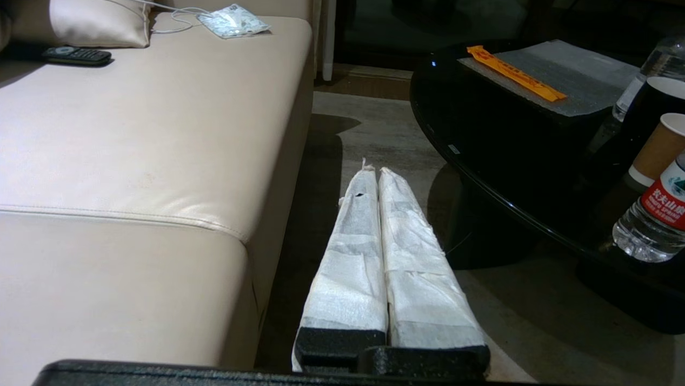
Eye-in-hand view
The spot at (x=653, y=69) — depth?
64.2 centimetres.
In this picture, how far from the camera is the spot at (x=258, y=124)?
58.7 centimetres.
Give the depth of the spot at (x=643, y=371) relative to the camera.
77.3 centimetres.
Check whether the distance from the camera to the spot at (x=545, y=335) is below 61 centimetres. Write 1 for yes and 0 for no.
0
Are the camera and the spot at (x=181, y=250) more than 68 centimetres apart? Write 1 for yes and 0 for no.
0
